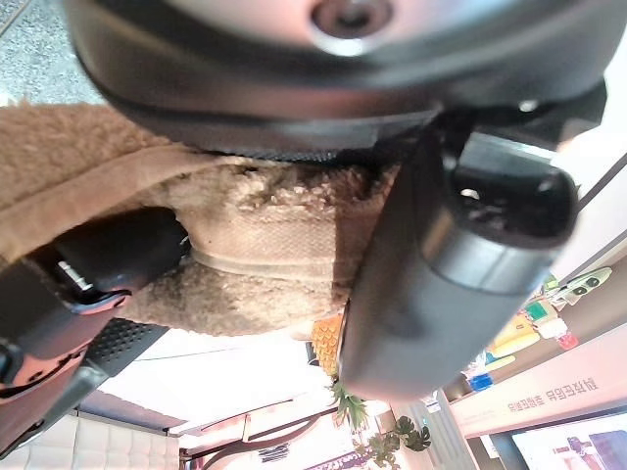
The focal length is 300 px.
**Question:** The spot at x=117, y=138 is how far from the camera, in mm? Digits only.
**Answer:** 77

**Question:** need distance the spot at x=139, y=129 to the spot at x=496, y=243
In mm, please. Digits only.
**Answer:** 86

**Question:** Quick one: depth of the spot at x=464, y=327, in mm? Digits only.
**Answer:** 64

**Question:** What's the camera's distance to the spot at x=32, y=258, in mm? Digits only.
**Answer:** 75

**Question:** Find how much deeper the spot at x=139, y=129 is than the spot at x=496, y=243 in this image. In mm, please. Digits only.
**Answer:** 26

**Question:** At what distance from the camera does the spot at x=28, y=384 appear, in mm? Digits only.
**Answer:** 83

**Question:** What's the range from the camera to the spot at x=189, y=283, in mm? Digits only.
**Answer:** 92

